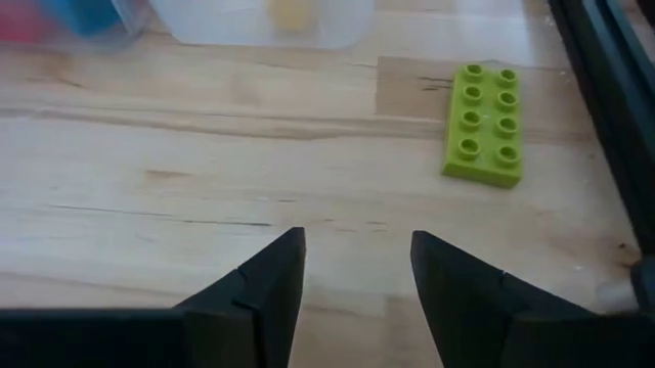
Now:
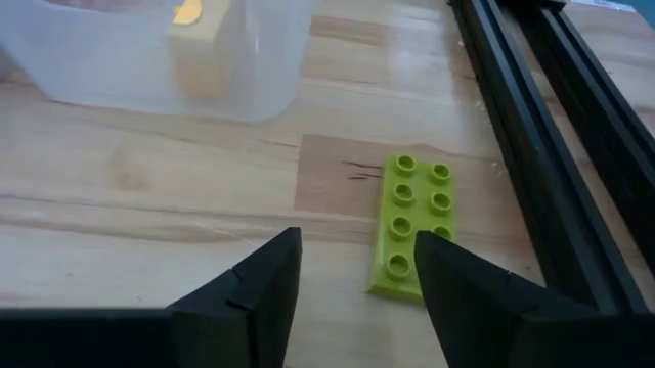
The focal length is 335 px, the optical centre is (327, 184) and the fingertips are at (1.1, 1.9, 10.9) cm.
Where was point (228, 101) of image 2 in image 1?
[311, 33]
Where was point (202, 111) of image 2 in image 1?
[291, 43]
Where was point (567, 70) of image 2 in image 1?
out of view
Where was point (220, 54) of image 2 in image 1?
out of view
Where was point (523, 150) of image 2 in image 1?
[595, 62]
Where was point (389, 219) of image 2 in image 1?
[459, 113]
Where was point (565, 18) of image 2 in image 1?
out of view
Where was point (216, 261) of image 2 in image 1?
[318, 152]
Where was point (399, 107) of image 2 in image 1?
[468, 29]
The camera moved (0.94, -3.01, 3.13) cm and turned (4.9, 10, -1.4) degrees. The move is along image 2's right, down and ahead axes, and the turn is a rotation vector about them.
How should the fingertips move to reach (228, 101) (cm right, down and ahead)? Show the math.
Same point in image 1: (311, 33)
Lens distortion: small
Without the rotation = (311, 33) rotated by (-4.9, -10, 1.4) degrees = (256, 62)
Parallax in y = 62 − 101 = -39 px
Pixels from centre = 62 − 184 = -122 px
Depth = (focal length × move down − pixels from centre × move ahead) / parallax = (335 × (-3.01) − (-122) × 3.13) / (-39) = (-1008.35 − (-381.86)) / (-39) = -626.49 / (-39) = 16.1 cm
Right of the camera = (x − centre x) × depth / focal length = (228 − 327) × 16.1 / 335 = -4.8 cm
Down from the camera = (y − centre y) × depth / focal length = (101 − 184) × 16.1 / 335 = -4.0 cm
Offset = (right, down, depth) − fingertips = (-4.8, -4.0, 16.1) − (1.1, 1.9, 10.9) = (-5.9, -5.9, 5.2) cm
Between the fingers? no
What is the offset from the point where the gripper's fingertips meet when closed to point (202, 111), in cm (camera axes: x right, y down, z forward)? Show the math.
Same point in image 1: (291, 43)
Lens distortion: small
Without the rotation = (291, 43) rotated by (-4.9, -10, 1.4) degrees = (235, 70)
Parallax in y = 70 − 111 = -41 px
Pixels from centre = 70 − 184 = -114 px
Depth = (focal length × move down − pixels from centre × move ahead) / parallax = (335 × (-3.01) − (-114) × 3.13) / (-41) = (-1008.35 − (-356.82)) / (-41) = -651.53 / (-41) = 15.9 cm
Right of the camera = (x − centre x) × depth / focal length = (202 − 327) × 15.9 / 335 = -5.9 cm
Down from the camera = (y − centre y) × depth / focal length = (111 − 184) × 15.9 / 335 = -3.5 cm
Offset = (right, down, depth) − fingertips = (-5.9, -3.5, 15.9) − (1.1, 1.9, 10.9) = (-7.0, -5.4, 5.0) cm
Between the fingers? no
